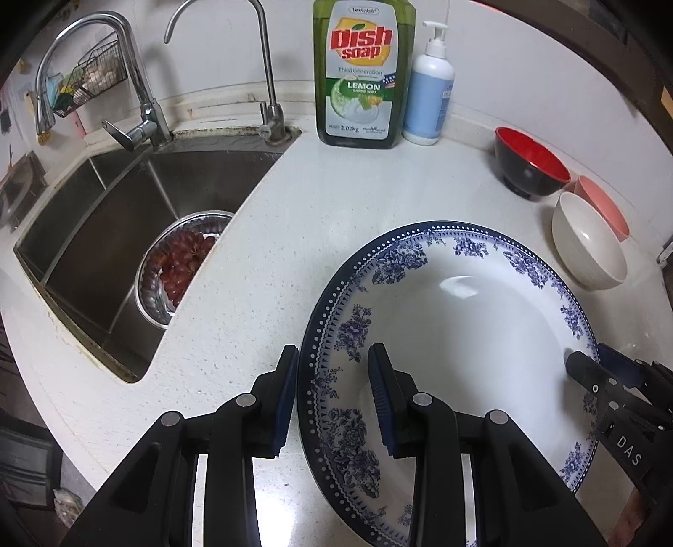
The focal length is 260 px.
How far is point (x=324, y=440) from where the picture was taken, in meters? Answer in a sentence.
Point (x=324, y=440) has a depth from the camera of 0.095m.
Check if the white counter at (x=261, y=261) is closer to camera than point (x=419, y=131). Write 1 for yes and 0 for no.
1
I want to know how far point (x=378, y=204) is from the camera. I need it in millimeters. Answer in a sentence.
Along the camera's viewing axis, point (x=378, y=204) is 235mm out.
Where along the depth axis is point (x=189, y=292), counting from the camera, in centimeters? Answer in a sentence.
The camera is separated from point (x=189, y=292) by 18.4cm.
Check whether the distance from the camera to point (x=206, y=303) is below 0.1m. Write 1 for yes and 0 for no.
0
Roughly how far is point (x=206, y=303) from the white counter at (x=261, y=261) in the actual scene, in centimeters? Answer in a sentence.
The white counter at (x=261, y=261) lies at a distance from point (x=206, y=303) of about 5.5cm.
